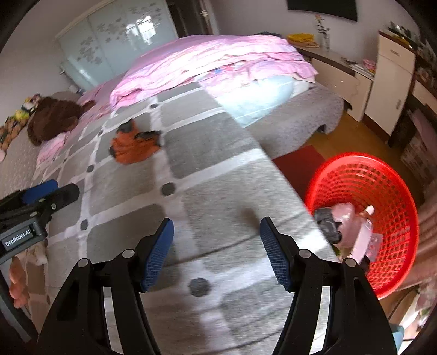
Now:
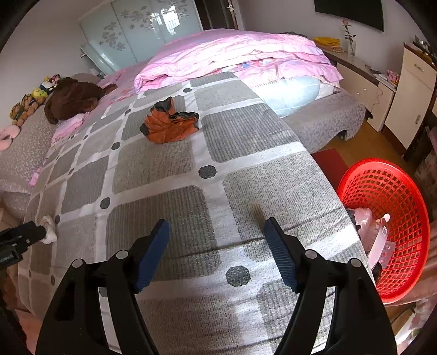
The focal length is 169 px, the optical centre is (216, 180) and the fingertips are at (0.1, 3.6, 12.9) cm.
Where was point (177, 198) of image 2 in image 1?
[143, 217]
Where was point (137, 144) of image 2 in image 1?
[107, 166]
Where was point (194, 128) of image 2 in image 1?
[156, 146]
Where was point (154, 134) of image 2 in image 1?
[120, 156]
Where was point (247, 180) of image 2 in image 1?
[204, 194]
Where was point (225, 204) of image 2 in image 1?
[184, 220]
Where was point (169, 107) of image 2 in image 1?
[130, 129]
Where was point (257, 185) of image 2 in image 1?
[214, 198]
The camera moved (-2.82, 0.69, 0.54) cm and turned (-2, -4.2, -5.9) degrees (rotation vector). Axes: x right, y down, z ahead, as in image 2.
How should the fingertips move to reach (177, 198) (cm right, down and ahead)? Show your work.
Match in image 1: (143, 217)
Lens distortion: too large to triangulate
Depth by eye: about 15.1 cm
Right of the camera = (x - centre x) * depth / focal length = (177 - 216) * 15.1 / 169 = -3.5 cm
Down from the camera = (y - centre y) * depth / focal length = (198 - 180) * 15.1 / 169 = 1.6 cm
Offset = (right, down, depth) - fingertips = (-3.5, 1.6, 15.1) - (0.1, 3.6, 12.9) = (-3.6, -2.0, 2.2) cm
Is that point where the fingertips would close? no
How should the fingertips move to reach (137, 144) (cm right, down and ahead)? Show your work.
Match in image 1: (107, 166)
Lens distortion: too large to triangulate
Depth by eye: about 21.2 cm
Right of the camera: about -11.0 cm
Down from the camera: about -5.0 cm
Offset = (right, down, depth) - fingertips = (-11.0, -5.0, 21.2) - (0.1, 3.6, 12.9) = (-11.1, -8.6, 8.3) cm
Is that point where the fingertips would close? no
